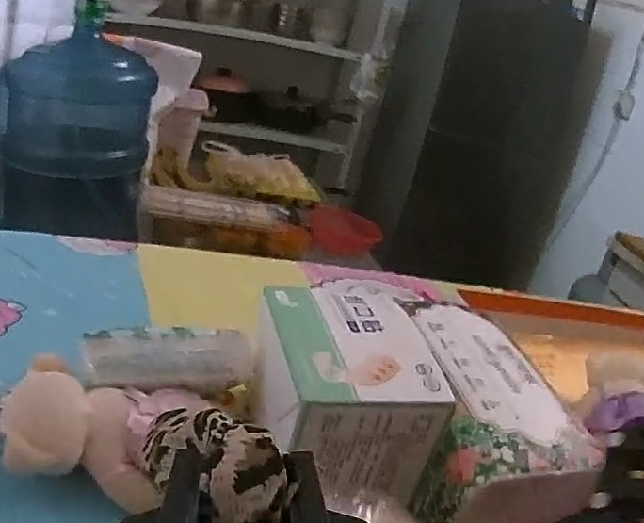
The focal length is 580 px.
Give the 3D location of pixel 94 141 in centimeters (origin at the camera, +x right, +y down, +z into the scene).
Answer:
(-36.6, -20.2, 88.8)

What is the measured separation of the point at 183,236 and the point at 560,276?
1730mm

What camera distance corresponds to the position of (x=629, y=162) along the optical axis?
6.338ft

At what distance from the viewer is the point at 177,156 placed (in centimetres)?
138.6

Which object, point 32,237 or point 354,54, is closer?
point 32,237

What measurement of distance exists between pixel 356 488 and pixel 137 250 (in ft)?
0.884

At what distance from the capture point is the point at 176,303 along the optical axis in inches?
14.36

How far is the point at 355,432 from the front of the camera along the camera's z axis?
0.213 m

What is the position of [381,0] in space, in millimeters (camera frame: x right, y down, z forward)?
(230, -922, 1910)

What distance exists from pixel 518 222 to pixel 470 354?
209.4 centimetres

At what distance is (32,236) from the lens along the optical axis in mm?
400

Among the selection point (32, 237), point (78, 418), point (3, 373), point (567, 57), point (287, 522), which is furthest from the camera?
point (567, 57)

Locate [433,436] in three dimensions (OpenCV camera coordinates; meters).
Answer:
(0.046, 0.070, 0.226)

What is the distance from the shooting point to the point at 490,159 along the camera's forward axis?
205.7cm

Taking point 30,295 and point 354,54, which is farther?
point 354,54

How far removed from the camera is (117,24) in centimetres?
176.2

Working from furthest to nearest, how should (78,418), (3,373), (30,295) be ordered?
(30,295), (3,373), (78,418)

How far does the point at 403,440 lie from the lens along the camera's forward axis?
221 millimetres

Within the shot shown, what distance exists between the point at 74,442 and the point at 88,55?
814 mm

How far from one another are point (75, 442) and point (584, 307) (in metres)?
0.415

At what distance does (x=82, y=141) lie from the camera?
0.876 meters

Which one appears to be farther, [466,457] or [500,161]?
[500,161]

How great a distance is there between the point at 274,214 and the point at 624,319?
0.696 metres
